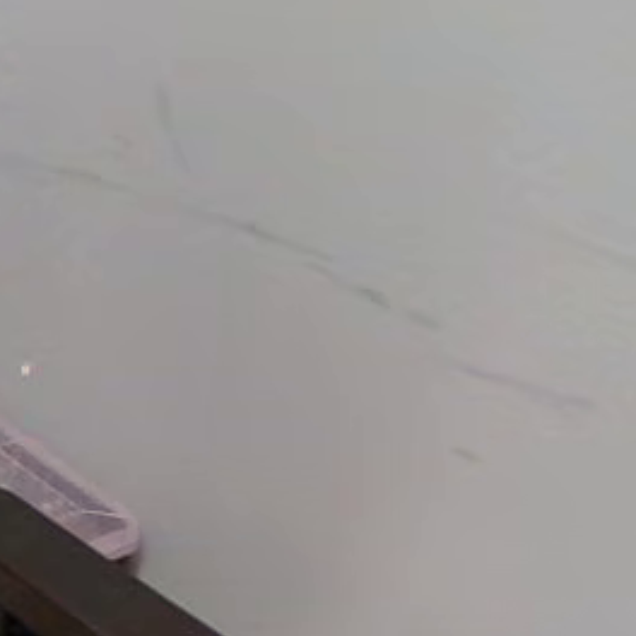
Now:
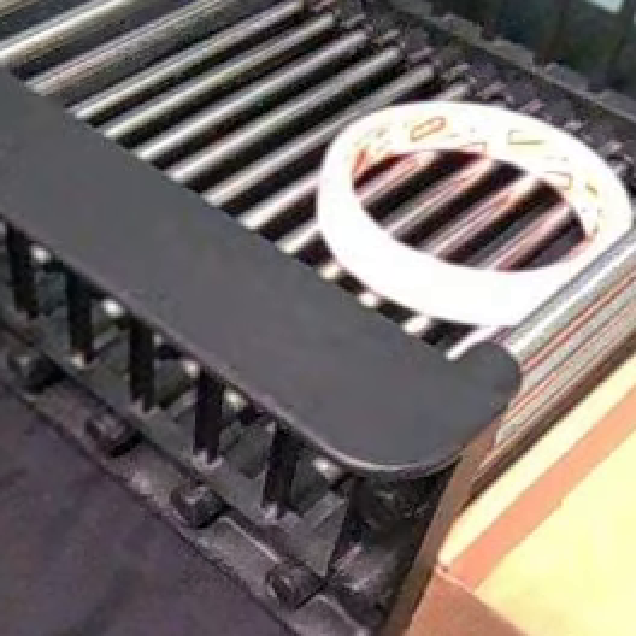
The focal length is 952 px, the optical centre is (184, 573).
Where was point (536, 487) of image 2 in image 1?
out of view
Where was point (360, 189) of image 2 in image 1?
out of view
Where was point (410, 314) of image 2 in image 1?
out of view
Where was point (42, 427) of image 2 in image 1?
out of view
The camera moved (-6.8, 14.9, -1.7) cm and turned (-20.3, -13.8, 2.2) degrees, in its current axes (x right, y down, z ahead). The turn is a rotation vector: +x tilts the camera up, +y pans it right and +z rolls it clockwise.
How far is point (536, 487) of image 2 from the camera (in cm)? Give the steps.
In image 1: out of view, so can't triangulate
Depth by eye ≈ 21.4 cm
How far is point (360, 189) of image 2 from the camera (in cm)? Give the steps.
In image 1: out of view, so can't triangulate
Depth by eye ≈ 30.5 cm
